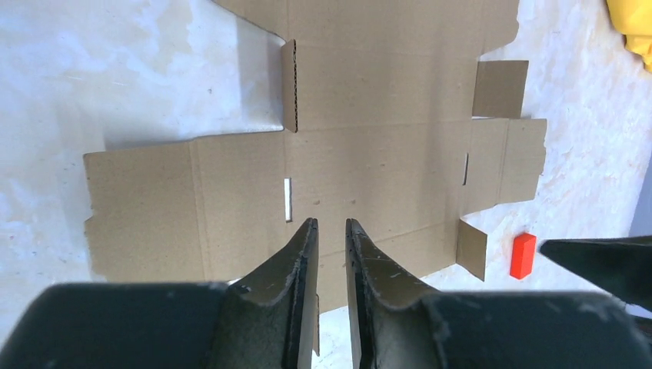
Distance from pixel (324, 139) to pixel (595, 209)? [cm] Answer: Looks like 48.2 centimetres.
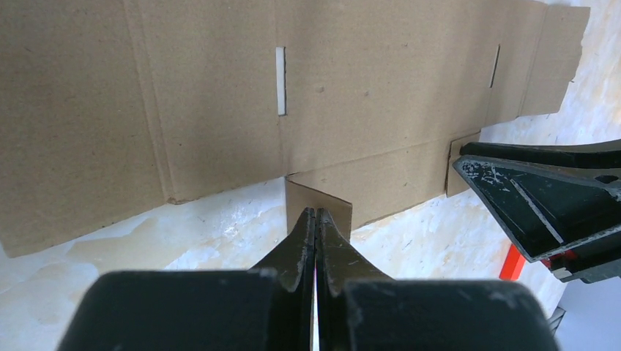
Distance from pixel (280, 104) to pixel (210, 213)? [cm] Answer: Looks like 5.9 centimetres.
